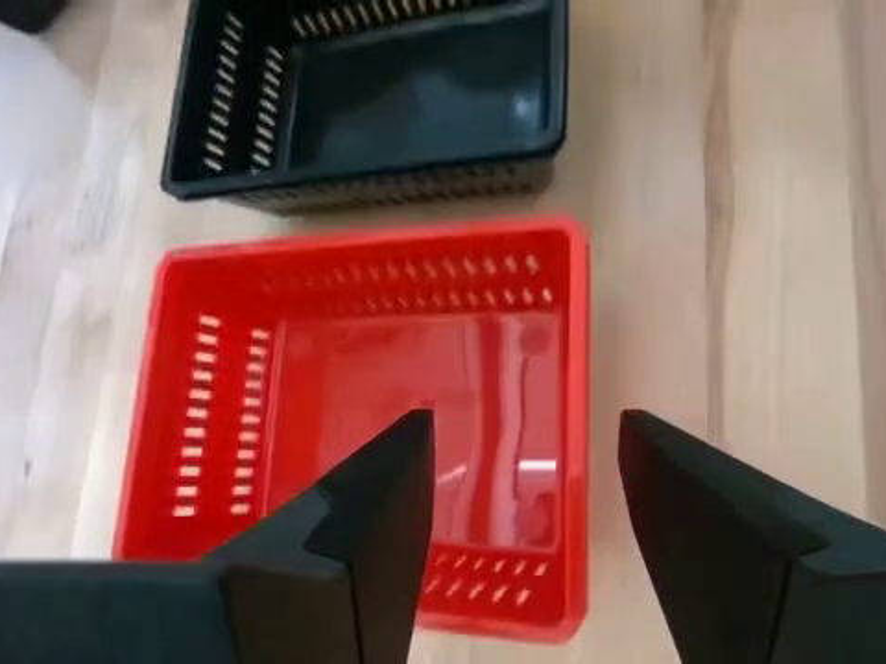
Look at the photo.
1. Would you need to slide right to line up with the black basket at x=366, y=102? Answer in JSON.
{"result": false}
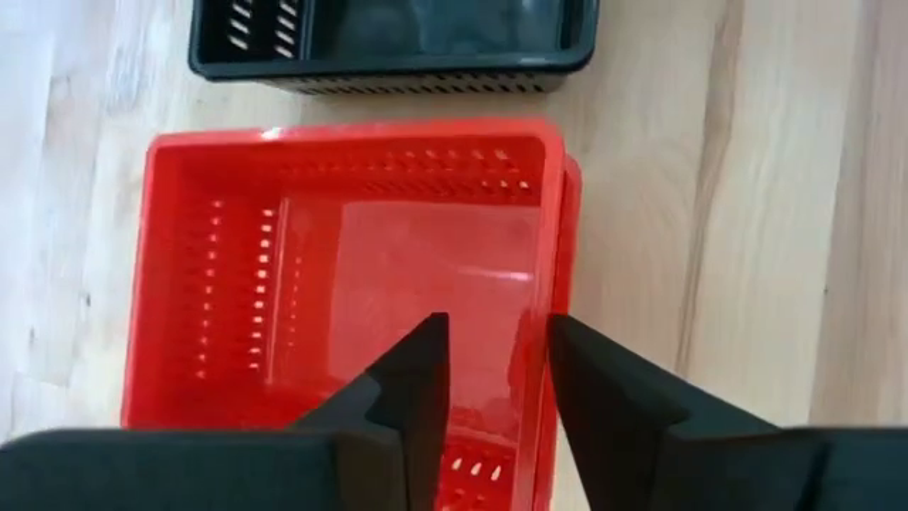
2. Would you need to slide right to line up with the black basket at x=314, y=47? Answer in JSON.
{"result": false}
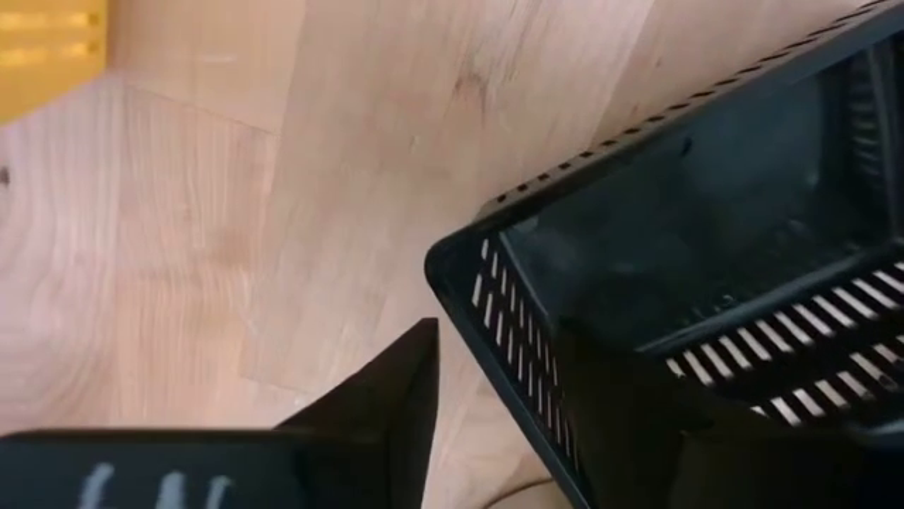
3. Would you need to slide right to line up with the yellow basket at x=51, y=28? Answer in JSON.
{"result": false}
